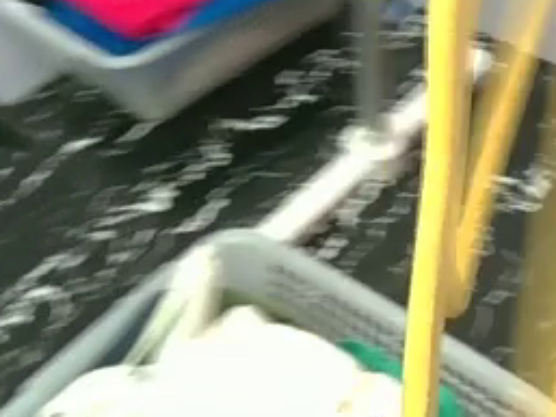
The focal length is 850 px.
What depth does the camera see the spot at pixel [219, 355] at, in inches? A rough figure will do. 19 inches.
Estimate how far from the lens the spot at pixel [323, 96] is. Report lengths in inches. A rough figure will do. 37 inches.
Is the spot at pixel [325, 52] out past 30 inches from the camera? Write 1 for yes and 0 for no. 1
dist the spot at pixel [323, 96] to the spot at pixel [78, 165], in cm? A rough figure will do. 26 centimetres.
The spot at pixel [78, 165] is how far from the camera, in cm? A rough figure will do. 91 centimetres.
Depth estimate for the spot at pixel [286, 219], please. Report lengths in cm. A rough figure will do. 79 centimetres.
